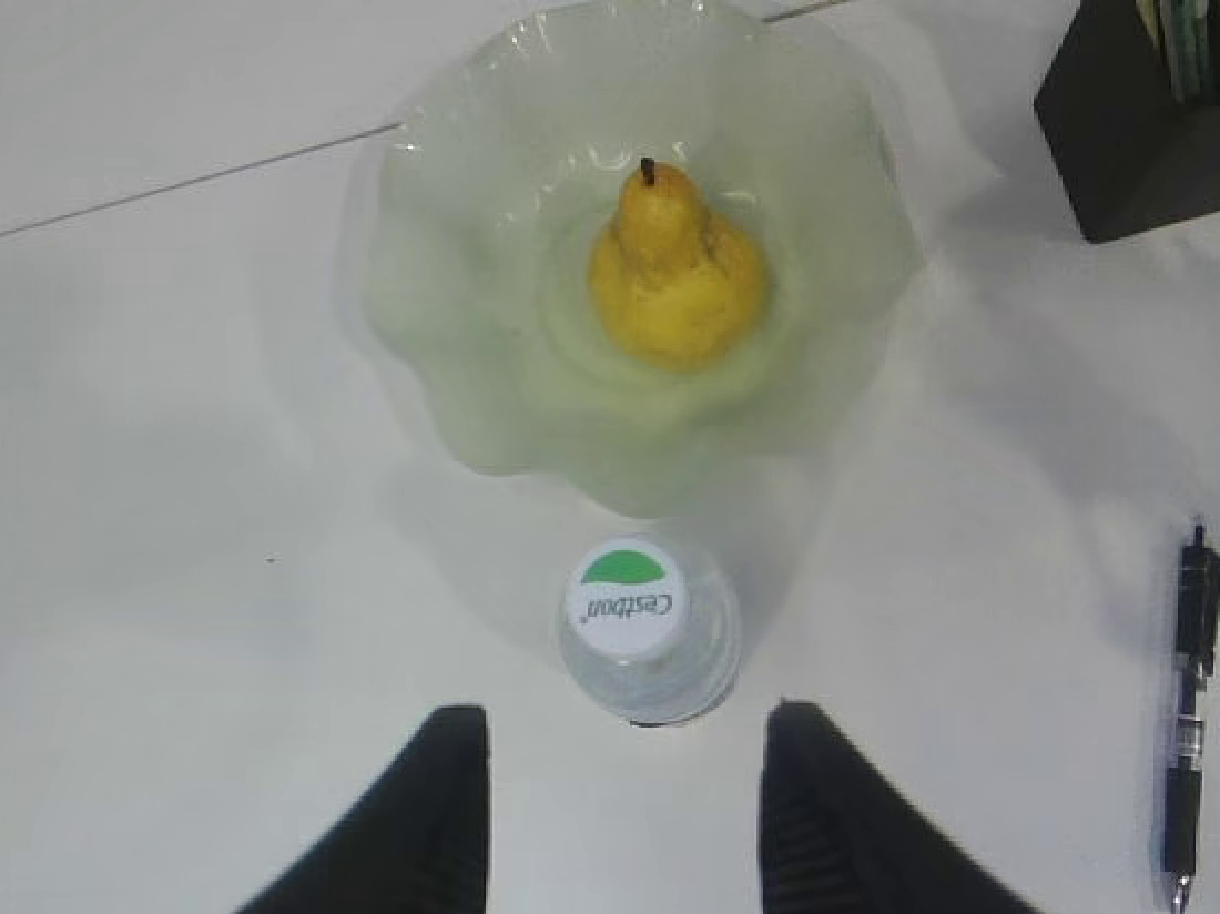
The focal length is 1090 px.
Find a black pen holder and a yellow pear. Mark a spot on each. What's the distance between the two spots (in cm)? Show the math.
Black pen holder: pixel (1145, 160), depth ≈ 40.5 cm
Yellow pear: pixel (677, 278), depth ≈ 41.5 cm
Offset in the image plane ≈ 17.6 cm
Depth offset = 41.5 - 40.5 = 1.0 cm
Distance = √(offset in the image plane² + depth offset²) = √(17.6² + 1.0²) = 17.6 cm
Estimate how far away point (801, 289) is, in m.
0.470
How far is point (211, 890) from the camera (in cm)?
45.1
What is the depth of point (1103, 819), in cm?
41.8
